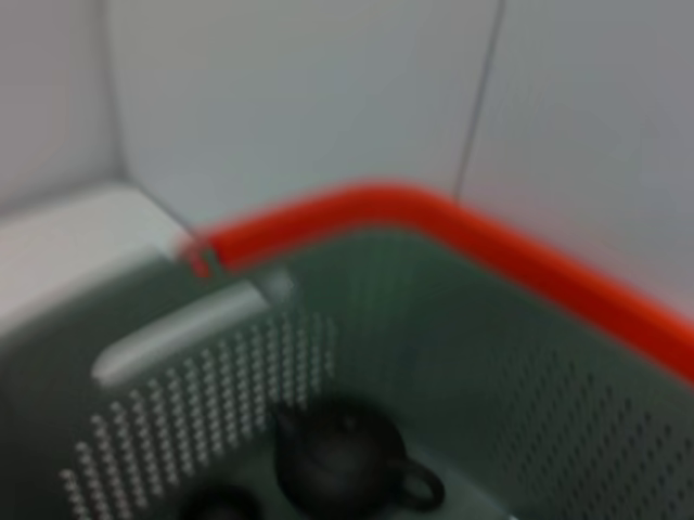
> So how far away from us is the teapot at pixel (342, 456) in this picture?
14.8 inches
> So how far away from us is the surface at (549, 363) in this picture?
13.2 inches
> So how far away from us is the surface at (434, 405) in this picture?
16.3 inches
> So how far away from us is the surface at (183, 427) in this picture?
14.2 inches
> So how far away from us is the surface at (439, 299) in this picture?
14.5 inches
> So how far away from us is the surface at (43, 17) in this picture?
22.1 inches
